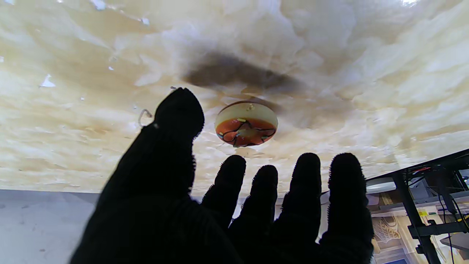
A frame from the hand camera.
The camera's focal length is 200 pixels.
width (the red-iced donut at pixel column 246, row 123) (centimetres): 5
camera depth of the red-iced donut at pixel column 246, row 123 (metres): 0.14
